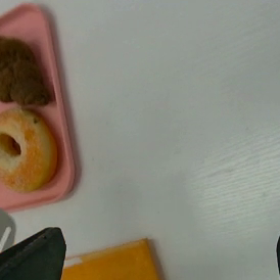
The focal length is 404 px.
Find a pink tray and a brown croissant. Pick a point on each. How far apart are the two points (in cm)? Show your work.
Pink tray: at (54, 91), depth ≈ 43.0 cm
Brown croissant: at (10, 71), depth ≈ 41.1 cm
Offset across the image ≈ 4.4 cm
Depth offset = 43.0 − 41.1 = 1.9 cm
Distance = √(offset across the image² + depth offset²) = √(4.4² + 1.9²) = 4.8 cm
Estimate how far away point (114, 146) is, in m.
0.401
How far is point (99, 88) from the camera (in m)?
0.407
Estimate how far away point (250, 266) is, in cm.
33.8
